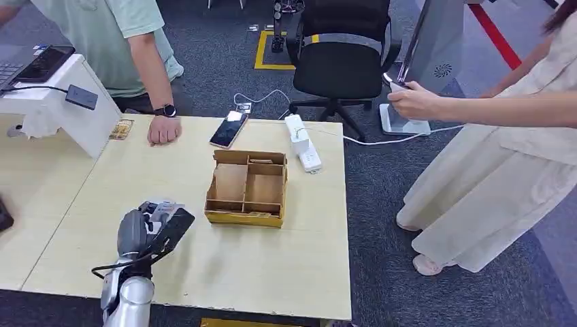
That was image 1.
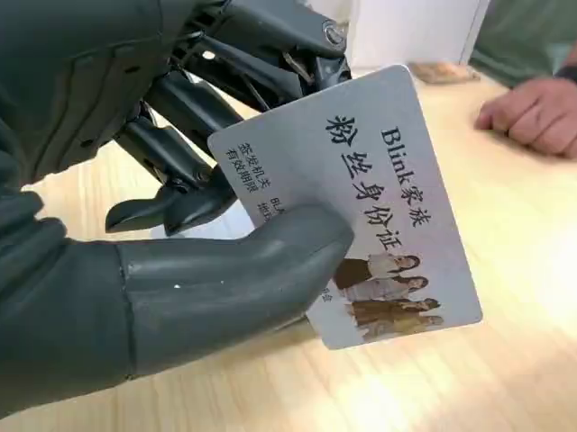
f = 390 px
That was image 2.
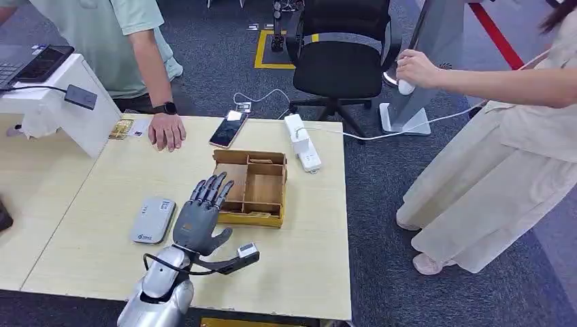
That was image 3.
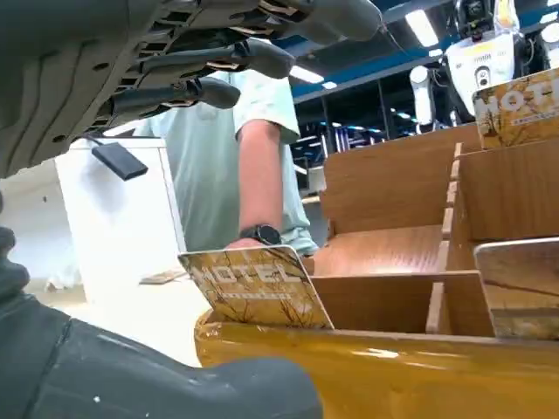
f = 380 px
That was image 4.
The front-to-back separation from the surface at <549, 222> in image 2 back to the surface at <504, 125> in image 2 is 9.2 centimetres.
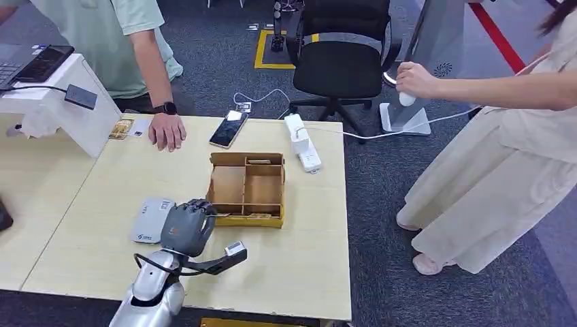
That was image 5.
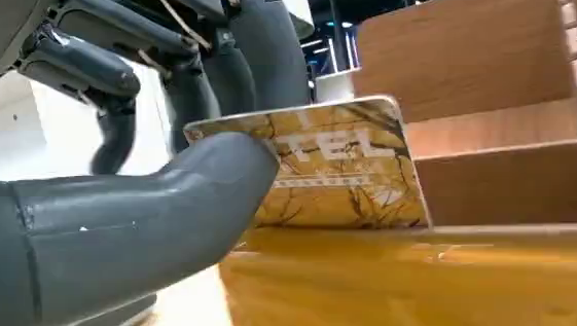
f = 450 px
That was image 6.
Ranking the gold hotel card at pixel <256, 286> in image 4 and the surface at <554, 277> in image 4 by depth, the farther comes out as the gold hotel card at pixel <256, 286> in image 4.
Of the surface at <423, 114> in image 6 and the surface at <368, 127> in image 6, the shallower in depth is the surface at <368, 127> in image 6.
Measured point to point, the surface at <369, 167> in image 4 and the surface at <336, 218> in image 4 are 4.5 centimetres apart.
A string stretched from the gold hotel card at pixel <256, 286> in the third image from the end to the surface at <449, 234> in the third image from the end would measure 8.4 centimetres.
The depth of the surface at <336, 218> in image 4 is 28.4 centimetres.
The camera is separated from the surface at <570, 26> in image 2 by 58.7 centimetres.
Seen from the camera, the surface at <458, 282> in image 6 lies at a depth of 10.4 centimetres.
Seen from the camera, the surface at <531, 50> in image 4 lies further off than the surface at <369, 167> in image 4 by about 163.8 centimetres.
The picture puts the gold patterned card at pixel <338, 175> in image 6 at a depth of 11.1 centimetres.
